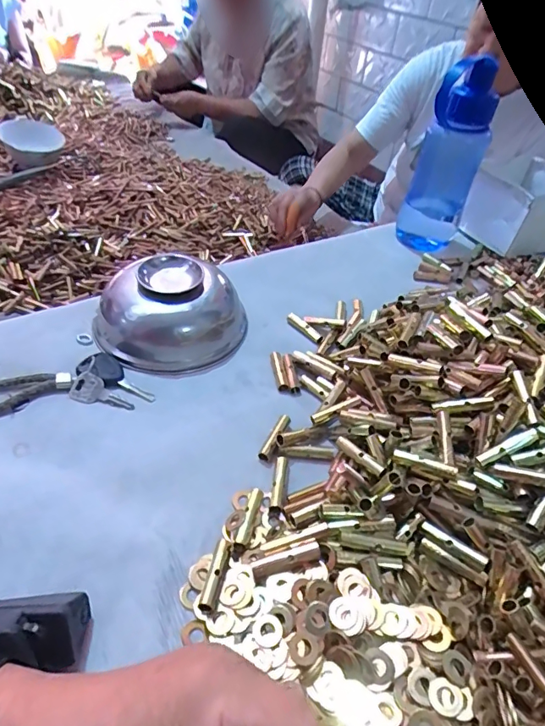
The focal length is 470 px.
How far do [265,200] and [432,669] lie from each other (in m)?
1.098

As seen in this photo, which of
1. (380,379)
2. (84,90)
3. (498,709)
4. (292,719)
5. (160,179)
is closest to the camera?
(292,719)

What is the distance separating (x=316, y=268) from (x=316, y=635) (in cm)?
40.8

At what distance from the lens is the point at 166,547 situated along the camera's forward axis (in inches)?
11.73

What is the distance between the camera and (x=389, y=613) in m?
0.267

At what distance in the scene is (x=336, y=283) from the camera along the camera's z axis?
57.5 cm

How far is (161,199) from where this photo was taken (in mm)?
993

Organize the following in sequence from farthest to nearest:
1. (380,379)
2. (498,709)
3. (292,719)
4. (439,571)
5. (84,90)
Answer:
(84,90), (380,379), (439,571), (498,709), (292,719)

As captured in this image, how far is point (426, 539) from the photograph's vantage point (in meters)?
0.312

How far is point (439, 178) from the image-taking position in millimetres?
576

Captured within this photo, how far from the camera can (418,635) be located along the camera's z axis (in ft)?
0.839

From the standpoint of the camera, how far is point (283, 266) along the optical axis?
21.81 inches

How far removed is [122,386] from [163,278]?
0.357ft

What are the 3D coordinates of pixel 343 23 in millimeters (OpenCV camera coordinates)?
(346, -1663, 2301)

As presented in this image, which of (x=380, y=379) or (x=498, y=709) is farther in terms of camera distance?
(x=380, y=379)

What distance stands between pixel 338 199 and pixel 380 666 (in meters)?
1.245

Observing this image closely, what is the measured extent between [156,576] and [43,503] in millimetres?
89

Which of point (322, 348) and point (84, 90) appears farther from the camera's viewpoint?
point (84, 90)

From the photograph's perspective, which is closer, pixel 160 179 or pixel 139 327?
pixel 139 327

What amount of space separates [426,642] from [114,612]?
0.573 feet

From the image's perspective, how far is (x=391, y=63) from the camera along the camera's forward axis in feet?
6.620

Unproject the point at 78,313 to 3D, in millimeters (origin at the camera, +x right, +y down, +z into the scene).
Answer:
(-188, -48, 456)

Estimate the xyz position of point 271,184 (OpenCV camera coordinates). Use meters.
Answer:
(-0.004, -0.496, 1.309)
